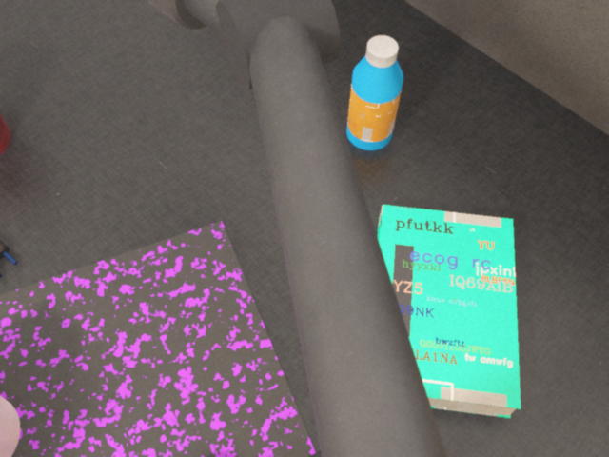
Going straight from the bottle located at (x=375, y=95) to the book located at (x=457, y=305) covers 0.222 meters.
The straight-line distance between the spot at pixel (x=427, y=374) and the spot at pixel (x=330, y=181) is 0.316 meters.
The straight-line distance between the spot at pixel (x=350, y=325) and the spot at pixel (x=385, y=368) is 0.023 meters.
The bottle located at (x=375, y=95) is at a depth of 0.660 meters.
The distance between the camera and the book located at (x=457, y=305) comes out to 0.609 meters.
Going straight from the spot at pixel (x=417, y=342) to the spot at pixel (x=334, y=256) covers 0.331 meters.
